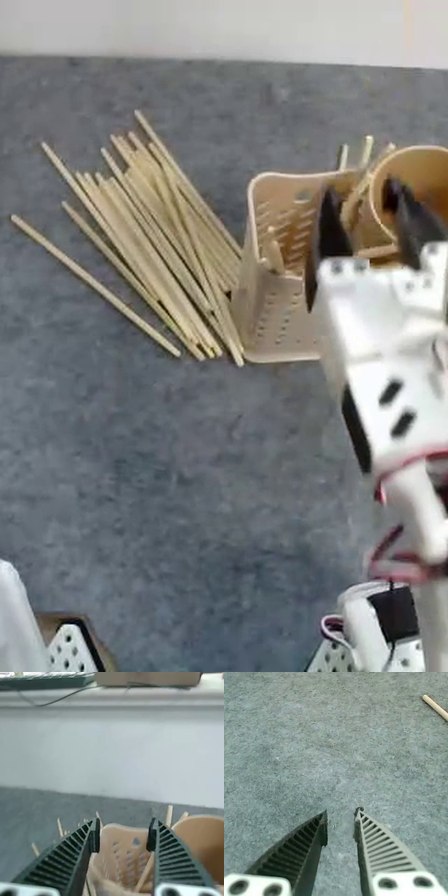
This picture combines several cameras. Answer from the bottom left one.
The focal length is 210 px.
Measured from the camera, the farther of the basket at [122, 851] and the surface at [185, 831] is the basket at [122, 851].
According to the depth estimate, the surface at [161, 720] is 411 millimetres from the camera.
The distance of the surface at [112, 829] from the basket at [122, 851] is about 36 millimetres.
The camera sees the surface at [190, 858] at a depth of 91 millimetres.
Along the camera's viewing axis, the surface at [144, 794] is 524 millimetres out.
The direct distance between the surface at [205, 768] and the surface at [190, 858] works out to 392 millimetres.
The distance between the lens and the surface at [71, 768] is 547 millimetres.
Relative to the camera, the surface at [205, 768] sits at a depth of 442 millimetres.
